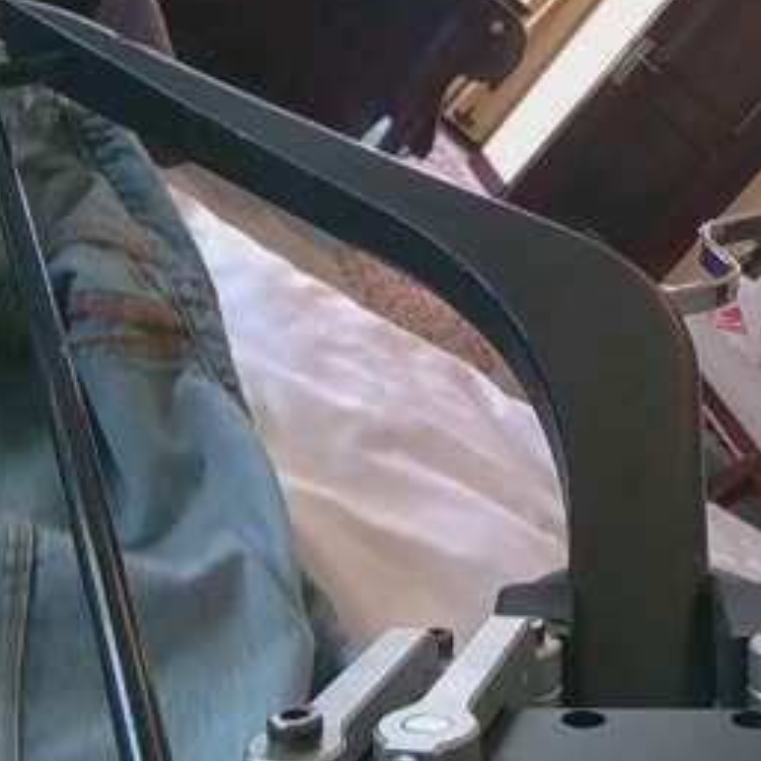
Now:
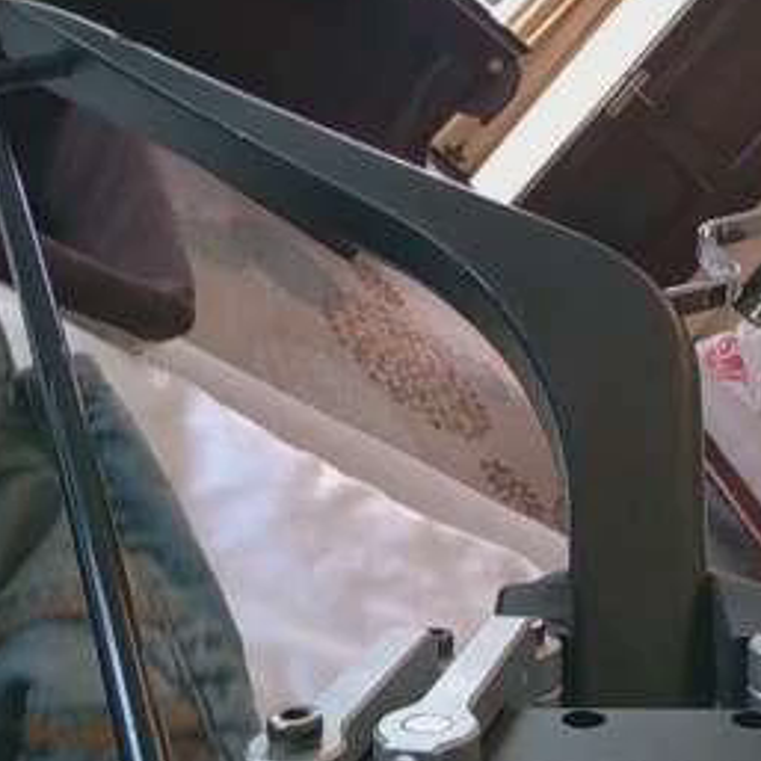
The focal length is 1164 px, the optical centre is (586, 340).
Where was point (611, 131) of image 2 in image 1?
[616, 99]
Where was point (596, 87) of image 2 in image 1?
[601, 56]
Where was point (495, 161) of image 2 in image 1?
[504, 131]
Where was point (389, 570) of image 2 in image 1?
[353, 344]
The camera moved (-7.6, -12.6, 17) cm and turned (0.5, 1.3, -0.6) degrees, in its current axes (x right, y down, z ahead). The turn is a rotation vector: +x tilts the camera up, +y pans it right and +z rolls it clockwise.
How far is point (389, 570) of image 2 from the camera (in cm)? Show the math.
In image 1: (353, 344)
Lens distortion: small
With the camera's turn undone = (353, 344) rotated by (-0.5, -1.3, 0.6) degrees = (325, 352)
Disparity in y = 352 - 570 = -218 px
Pixels from centre = 352 - 340 = 12 px
Depth = (focal length * move down - pixels from centre * move ahead) / disparity = (1164 * (-12.6) - 12 * 17) / (-218) = (-14666.4 - 204) / (-218) = -14870.4 / (-218) = 68.2 cm
